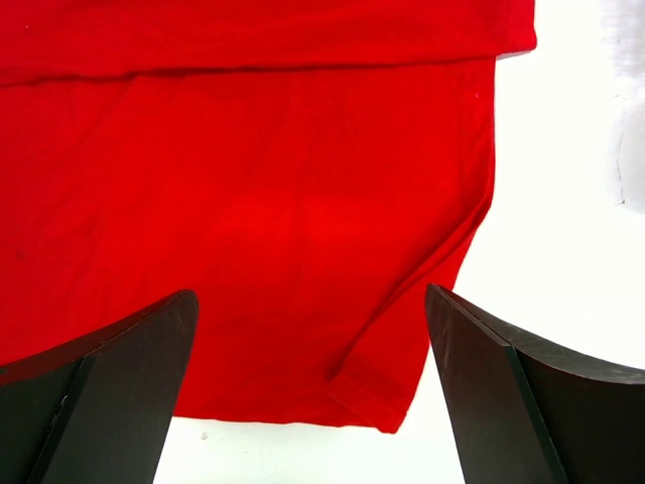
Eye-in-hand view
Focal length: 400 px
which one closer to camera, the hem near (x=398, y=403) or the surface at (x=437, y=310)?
surface at (x=437, y=310)
